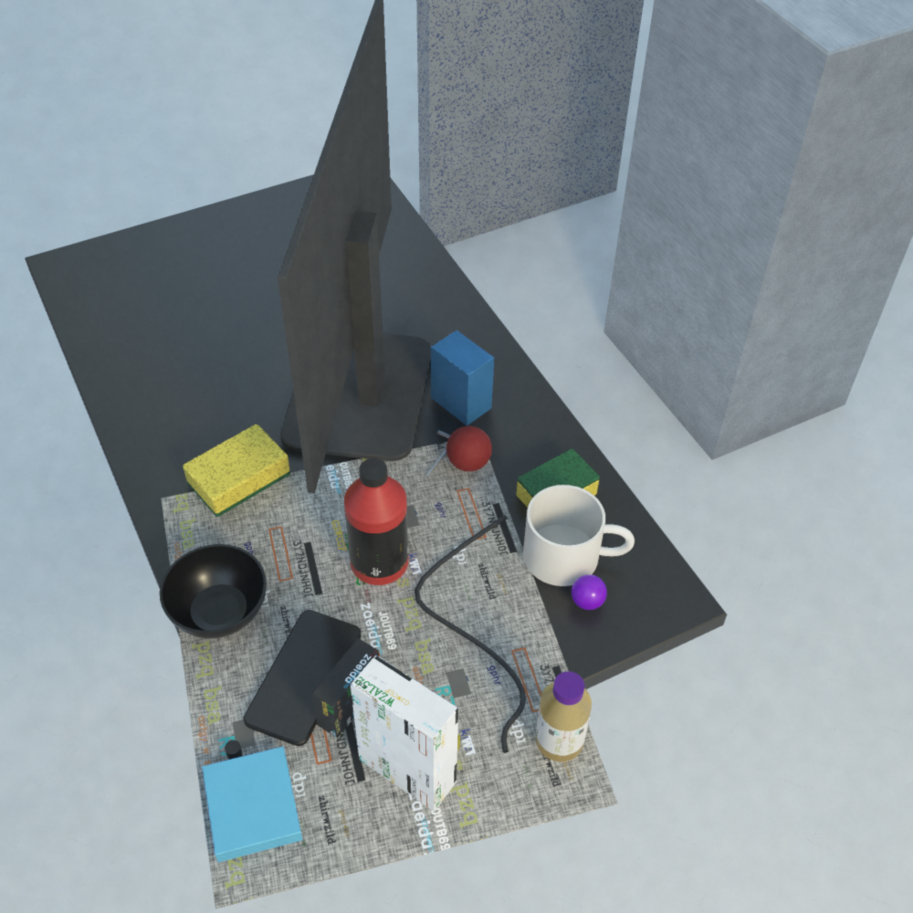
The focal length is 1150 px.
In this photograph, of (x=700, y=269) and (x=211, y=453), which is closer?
(x=211, y=453)

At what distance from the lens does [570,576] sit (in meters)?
1.31

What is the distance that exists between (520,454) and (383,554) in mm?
267

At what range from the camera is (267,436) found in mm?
1420

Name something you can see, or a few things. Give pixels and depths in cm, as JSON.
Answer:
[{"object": "box", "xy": [405, 731], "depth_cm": 105.6}]

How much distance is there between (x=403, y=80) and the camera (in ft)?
11.78

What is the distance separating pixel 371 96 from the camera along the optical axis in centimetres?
134.9

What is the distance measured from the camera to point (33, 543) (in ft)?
8.00

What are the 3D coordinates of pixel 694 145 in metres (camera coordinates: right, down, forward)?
(0.465, -0.608, 2.244)

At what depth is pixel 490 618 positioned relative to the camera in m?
1.30

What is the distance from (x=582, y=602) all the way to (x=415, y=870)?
93.1 cm

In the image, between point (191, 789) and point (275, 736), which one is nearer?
point (275, 736)

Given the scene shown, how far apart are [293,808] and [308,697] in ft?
0.42

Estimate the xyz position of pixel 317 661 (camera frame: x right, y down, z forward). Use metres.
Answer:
(-0.152, 0.223, 1.250)

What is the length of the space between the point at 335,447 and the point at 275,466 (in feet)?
0.28

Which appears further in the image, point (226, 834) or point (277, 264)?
point (277, 264)

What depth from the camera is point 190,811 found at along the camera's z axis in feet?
6.77

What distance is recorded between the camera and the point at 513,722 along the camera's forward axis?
3.975 feet
